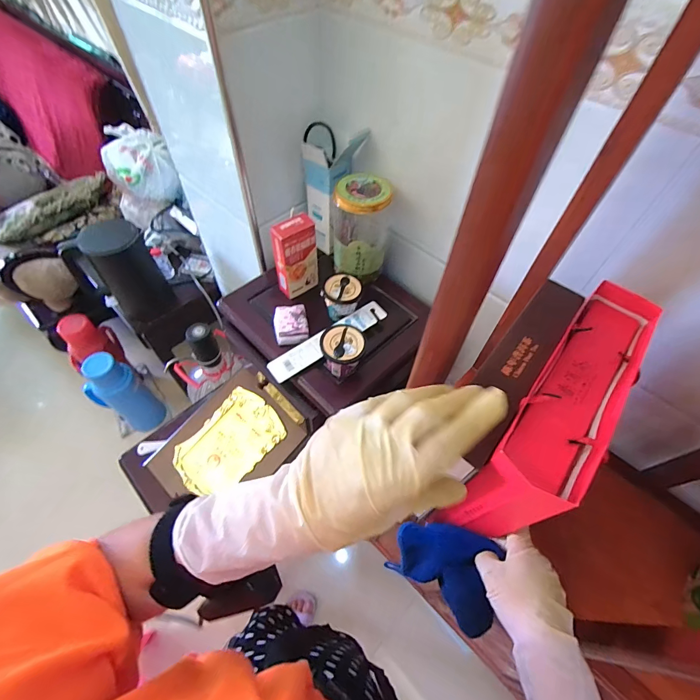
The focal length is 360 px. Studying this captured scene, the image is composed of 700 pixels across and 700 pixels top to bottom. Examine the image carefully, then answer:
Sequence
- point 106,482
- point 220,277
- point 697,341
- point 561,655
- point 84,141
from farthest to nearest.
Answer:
point 106,482 → point 84,141 → point 220,277 → point 697,341 → point 561,655

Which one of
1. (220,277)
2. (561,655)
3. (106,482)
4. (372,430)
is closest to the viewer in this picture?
(372,430)

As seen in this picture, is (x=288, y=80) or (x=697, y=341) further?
(x=288, y=80)

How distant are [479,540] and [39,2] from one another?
1.947m

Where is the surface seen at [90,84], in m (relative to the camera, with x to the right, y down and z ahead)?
(-0.790, -0.808, 1.095)

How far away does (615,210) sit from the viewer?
429 mm

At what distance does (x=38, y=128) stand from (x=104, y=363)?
1182 millimetres

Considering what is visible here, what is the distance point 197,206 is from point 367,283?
53.7cm

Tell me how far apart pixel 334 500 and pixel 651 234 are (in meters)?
0.465

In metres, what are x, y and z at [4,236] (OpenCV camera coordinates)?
(-1.070, -0.353, 1.117)

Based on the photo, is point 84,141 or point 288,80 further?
point 84,141

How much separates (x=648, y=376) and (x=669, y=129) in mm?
322

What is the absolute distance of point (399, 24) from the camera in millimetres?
476

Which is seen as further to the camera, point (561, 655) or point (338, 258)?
point (338, 258)

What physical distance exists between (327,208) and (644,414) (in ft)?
2.052

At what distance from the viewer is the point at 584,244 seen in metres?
0.472

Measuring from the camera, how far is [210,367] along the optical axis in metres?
1.062

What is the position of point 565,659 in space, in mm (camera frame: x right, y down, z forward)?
(171, 245, 286)

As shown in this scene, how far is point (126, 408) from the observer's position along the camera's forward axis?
126.1 centimetres

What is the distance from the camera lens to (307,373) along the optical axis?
2.007 ft

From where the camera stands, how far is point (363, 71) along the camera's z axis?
0.562 meters

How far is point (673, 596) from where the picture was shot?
1.581 feet

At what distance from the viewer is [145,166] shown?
106.3cm
